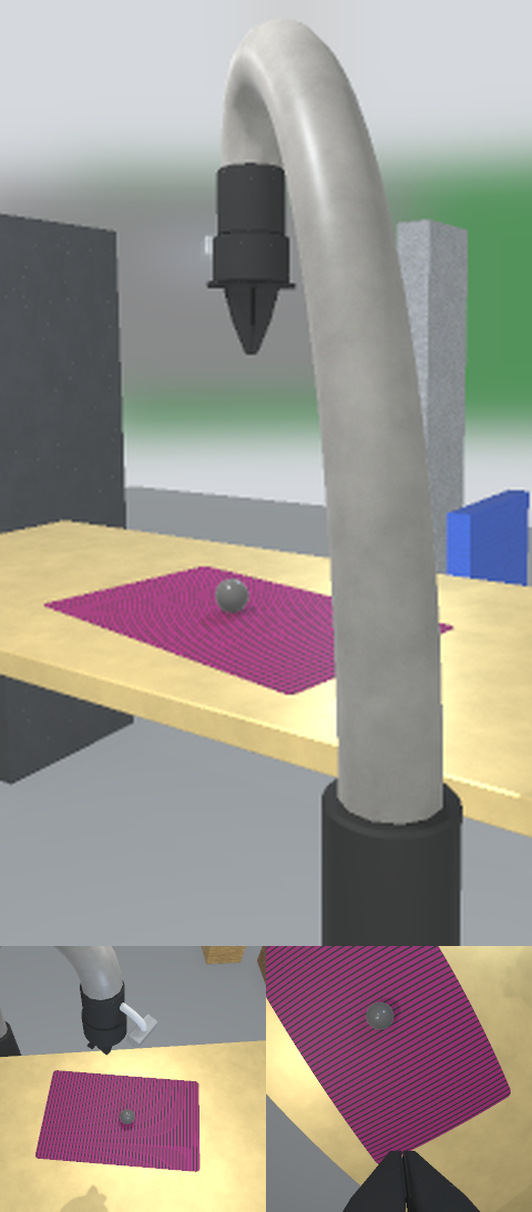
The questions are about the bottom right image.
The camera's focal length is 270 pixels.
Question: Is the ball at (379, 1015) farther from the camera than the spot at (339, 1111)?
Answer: no

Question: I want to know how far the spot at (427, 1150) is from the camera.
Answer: 47.9 cm

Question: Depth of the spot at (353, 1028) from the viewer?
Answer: 40.8 cm

